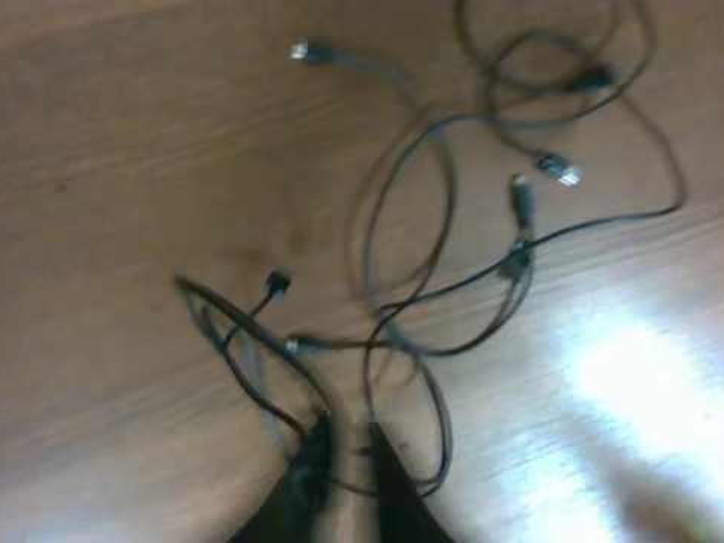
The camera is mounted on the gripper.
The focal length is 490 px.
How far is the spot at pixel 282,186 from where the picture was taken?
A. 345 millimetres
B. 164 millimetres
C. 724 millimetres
A
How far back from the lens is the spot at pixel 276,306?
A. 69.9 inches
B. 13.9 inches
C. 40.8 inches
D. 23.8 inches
B
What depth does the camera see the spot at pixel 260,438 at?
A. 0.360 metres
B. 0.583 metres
A
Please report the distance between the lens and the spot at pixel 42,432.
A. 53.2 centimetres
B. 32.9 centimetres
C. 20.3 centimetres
B
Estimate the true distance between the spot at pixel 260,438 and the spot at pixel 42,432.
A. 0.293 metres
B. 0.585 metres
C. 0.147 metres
C
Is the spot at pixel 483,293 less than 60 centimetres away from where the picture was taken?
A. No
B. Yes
B
